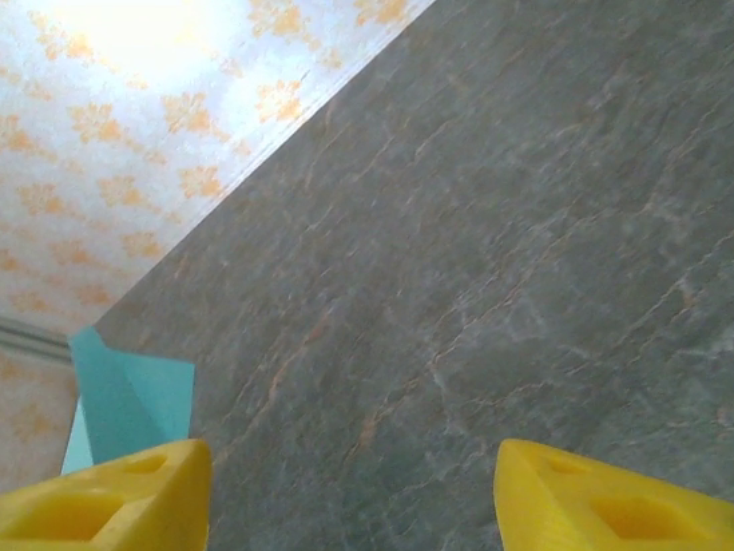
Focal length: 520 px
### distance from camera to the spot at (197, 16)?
44.8 centimetres.

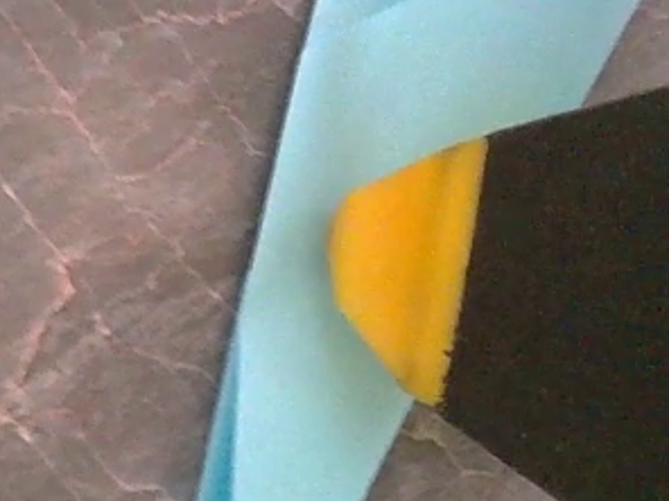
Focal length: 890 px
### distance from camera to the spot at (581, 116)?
10.6 centimetres.

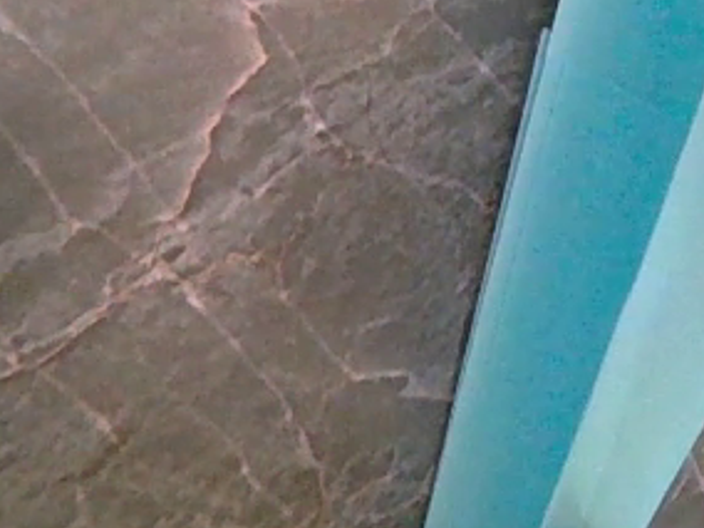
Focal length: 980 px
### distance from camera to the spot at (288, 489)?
8.9 centimetres.

